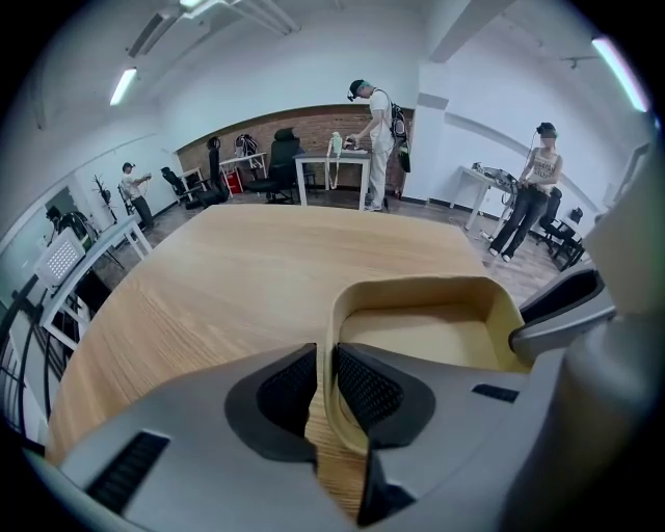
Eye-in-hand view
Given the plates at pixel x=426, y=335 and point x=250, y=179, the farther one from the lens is point x=250, y=179.
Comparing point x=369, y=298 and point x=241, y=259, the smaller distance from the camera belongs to point x=369, y=298.
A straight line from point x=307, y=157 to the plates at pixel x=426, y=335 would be one hundred sixty-eight centimetres long.
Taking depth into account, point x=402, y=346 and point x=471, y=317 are nine centimetres apart.
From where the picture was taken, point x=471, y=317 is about twelve centimetres away.
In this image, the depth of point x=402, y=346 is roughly twelve centimetres.
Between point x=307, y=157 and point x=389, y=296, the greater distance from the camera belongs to point x=307, y=157.
